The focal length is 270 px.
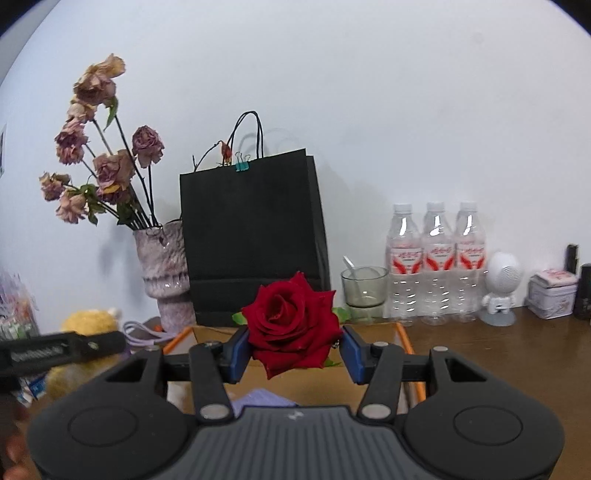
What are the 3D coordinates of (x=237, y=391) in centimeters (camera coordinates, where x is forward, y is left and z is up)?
(35.9, 8.5, -17.9)

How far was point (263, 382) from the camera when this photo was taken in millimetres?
376

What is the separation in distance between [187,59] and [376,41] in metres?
0.431

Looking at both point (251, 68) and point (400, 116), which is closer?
point (400, 116)

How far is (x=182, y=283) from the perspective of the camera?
521 millimetres

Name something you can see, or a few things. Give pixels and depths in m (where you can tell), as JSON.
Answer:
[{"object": "open box", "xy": [403, 332], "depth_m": 0.328}, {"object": "glass cup", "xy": [364, 286]}, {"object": "tin", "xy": [552, 294]}]

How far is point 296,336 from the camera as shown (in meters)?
0.120

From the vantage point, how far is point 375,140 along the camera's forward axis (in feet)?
1.478

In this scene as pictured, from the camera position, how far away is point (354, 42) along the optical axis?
0.397 meters

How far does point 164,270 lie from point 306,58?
0.512 metres

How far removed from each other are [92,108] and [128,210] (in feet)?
0.781

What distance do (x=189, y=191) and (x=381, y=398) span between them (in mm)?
478

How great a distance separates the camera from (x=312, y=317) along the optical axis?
12.6cm

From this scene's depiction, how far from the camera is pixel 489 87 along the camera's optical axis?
35.2cm

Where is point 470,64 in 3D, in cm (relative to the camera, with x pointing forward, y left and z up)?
(34.7, -34.4, 40.0)

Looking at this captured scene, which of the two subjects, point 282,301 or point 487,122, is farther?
point 487,122

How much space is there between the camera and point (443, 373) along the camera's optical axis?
0.069m

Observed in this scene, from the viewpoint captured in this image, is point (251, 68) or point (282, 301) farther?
point (251, 68)
